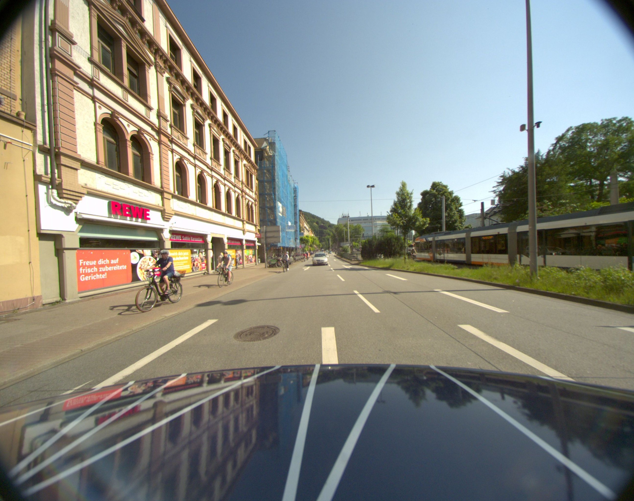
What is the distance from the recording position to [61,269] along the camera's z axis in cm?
745

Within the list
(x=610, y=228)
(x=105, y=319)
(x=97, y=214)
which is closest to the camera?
(x=105, y=319)

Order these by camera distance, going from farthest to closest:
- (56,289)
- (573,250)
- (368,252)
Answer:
(368,252), (573,250), (56,289)

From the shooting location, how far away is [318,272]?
57.2 feet

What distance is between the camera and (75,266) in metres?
8.04

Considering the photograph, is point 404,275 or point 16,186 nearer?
point 16,186

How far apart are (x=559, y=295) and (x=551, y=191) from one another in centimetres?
2351

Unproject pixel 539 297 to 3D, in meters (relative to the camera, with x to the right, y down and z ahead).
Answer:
(7.12, 1.43, 7.16)

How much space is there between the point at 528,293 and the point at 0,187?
53.0 ft

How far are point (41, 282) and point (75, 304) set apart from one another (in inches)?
45.4

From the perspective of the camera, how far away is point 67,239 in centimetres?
760

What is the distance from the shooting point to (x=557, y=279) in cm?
765

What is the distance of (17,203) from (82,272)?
2849 mm

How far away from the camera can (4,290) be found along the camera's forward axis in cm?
604

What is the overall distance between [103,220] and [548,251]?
71.3 feet

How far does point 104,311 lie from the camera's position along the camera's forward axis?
22.9ft

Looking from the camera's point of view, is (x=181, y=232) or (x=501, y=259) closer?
(x=181, y=232)

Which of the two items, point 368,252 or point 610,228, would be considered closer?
point 610,228

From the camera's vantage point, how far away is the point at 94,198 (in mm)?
8456

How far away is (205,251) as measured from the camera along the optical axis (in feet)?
55.0

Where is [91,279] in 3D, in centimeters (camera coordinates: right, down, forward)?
(-870, 100, 855)

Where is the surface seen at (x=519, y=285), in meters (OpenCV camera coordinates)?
(7.44, 1.19, 8.21)

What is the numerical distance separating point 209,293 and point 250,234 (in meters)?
17.5
